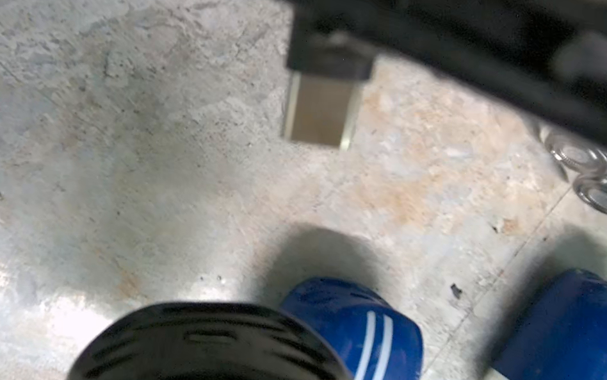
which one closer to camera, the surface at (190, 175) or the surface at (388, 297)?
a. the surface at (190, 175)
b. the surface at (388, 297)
a

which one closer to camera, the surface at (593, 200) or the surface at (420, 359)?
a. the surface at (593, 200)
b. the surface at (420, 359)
b

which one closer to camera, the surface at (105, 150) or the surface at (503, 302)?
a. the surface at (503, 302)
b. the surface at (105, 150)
b

